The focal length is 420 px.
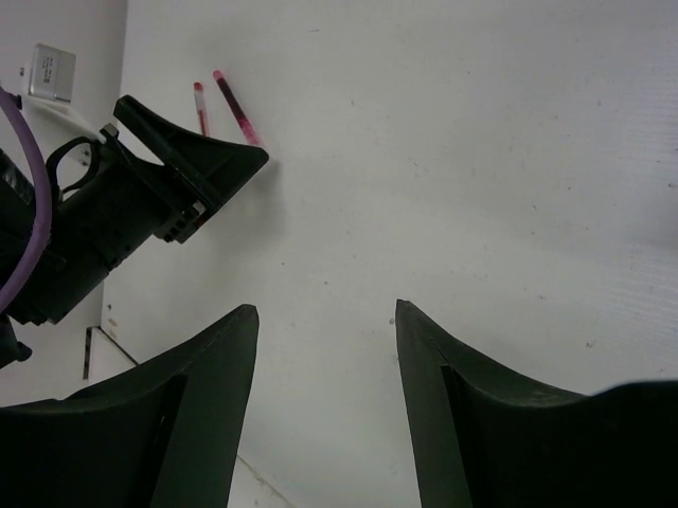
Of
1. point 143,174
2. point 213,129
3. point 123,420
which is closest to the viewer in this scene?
point 123,420

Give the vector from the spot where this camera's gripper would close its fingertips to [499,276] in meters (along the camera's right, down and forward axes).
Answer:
(0.103, -0.007, 0.108)

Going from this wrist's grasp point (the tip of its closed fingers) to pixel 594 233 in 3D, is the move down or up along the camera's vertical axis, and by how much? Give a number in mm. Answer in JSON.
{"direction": "up", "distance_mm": 32}

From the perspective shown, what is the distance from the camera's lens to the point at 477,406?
0.198 ft

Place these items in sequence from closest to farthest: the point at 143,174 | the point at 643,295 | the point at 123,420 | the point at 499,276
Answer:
the point at 123,420, the point at 643,295, the point at 499,276, the point at 143,174

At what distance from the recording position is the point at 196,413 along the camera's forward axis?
86 millimetres

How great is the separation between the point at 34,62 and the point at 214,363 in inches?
11.55

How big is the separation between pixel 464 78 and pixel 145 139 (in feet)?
0.727

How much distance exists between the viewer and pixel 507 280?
9.99 inches

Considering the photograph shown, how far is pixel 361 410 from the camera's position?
1.083ft

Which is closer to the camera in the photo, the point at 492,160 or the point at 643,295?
the point at 643,295

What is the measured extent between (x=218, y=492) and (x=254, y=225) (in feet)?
1.073

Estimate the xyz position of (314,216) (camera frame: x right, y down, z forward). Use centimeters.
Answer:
(-2.3, -3.5, 35.8)

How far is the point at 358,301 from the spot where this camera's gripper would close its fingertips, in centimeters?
18.2

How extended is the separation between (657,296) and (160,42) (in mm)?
585

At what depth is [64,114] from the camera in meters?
0.292

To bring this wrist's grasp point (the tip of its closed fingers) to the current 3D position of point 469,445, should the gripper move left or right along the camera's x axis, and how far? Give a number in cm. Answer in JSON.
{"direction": "right", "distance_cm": 2.5}

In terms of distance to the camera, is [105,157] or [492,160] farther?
[105,157]

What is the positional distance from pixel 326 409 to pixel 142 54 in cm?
52.4

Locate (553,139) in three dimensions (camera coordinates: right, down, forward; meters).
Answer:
(0.120, -0.067, 0.235)

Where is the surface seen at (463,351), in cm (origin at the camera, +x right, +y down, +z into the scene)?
(2.8, 2.2, 9.5)

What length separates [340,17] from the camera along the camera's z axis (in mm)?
335

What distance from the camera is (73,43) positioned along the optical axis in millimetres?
598

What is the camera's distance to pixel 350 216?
333 millimetres

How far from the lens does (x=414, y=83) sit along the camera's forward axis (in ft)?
0.958

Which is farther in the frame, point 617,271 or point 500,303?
point 500,303

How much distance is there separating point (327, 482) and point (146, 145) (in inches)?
12.04
